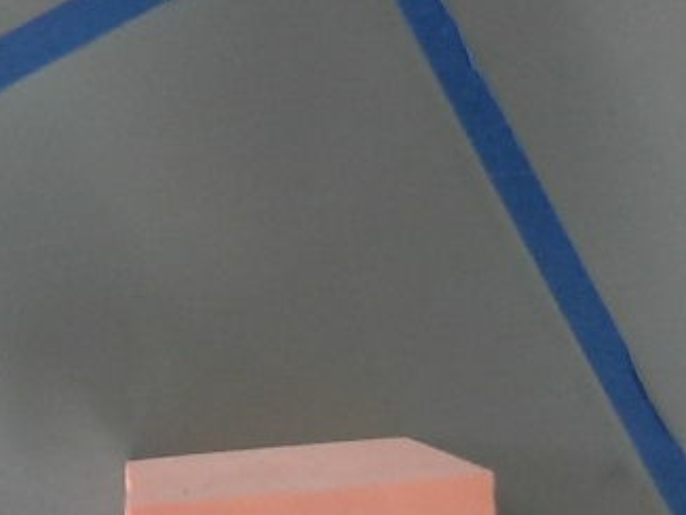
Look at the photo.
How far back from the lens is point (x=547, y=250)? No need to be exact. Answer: That's 23 centimeters.
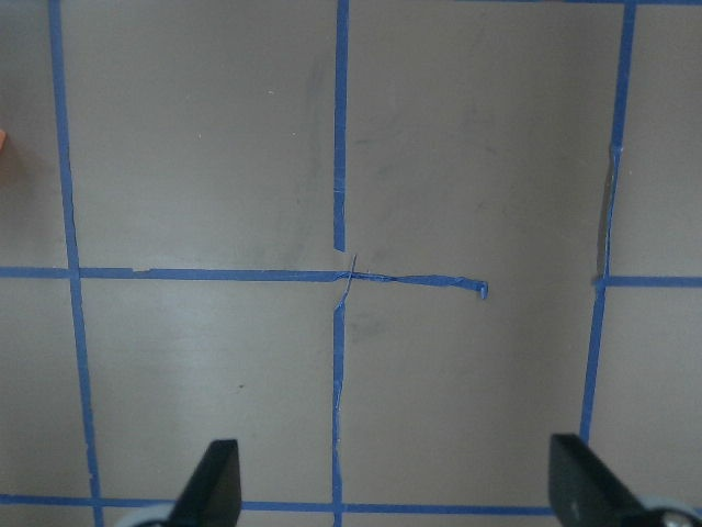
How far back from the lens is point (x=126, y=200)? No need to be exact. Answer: That's 46 centimeters.
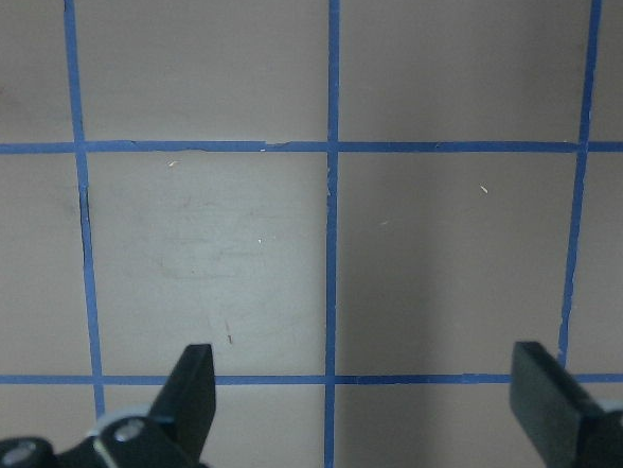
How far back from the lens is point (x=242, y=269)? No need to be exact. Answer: That's 50 centimeters.
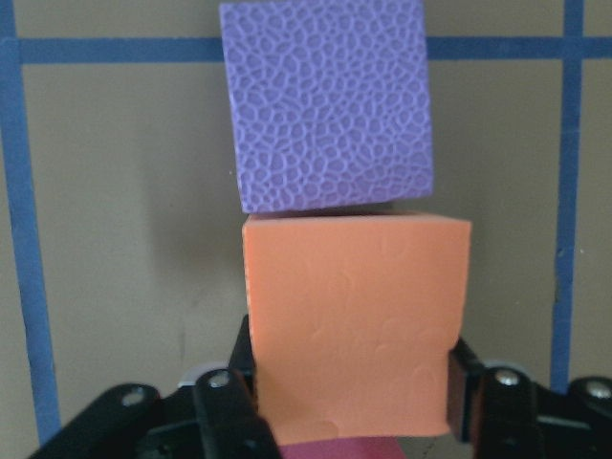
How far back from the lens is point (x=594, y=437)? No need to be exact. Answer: That's 9 centimeters.
